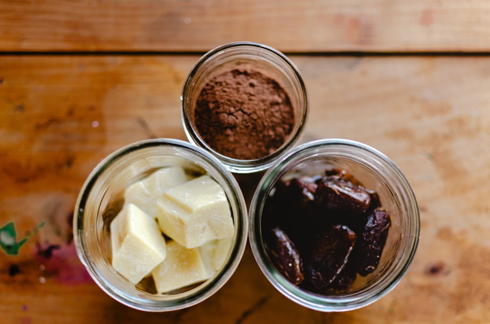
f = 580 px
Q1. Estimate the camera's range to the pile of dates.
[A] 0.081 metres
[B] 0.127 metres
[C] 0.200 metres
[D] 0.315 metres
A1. D

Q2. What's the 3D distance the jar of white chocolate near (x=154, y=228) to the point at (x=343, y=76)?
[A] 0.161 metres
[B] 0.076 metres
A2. A

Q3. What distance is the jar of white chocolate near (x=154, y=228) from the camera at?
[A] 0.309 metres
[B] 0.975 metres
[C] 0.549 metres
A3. A

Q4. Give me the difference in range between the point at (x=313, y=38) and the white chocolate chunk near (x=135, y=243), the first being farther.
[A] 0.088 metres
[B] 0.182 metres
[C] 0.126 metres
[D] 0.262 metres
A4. A

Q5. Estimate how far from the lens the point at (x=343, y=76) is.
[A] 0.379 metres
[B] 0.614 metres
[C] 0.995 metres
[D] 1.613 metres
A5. A

